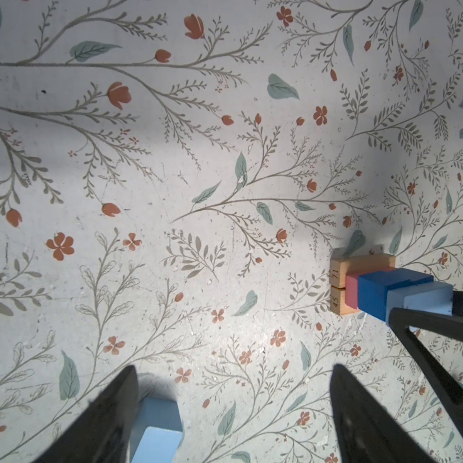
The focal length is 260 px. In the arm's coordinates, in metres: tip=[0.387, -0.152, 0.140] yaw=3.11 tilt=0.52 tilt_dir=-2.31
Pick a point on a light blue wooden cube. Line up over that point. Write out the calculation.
Light blue wooden cube: at (157, 433)
Going straight down, the gripper lands at: (177, 286)
Offset right in the image ≈ -0.020 m
Offset up in the image ≈ -0.093 m
Image right, in the arm's axes = (cos(yaw), sin(yaw)) = (cos(3.11), sin(3.11)) = (-1.000, 0.032)
Image up, in the arm's axes = (-sin(yaw), cos(yaw)) = (-0.032, -1.000)
Move = offset right * image right + offset up * image up = -0.020 * (-1.000, 0.032) + (-0.093) * (-0.032, -1.000) = (0.023, 0.092) m
Goal = tip + move = (0.387, -0.152) + (0.023, 0.092) = (0.410, -0.060) m
Length of the move = sqrt(0.023^2 + 0.092^2) = 0.095 m
Lined up before moving (within 0.02 m)? 0.095 >= 0.02, so no
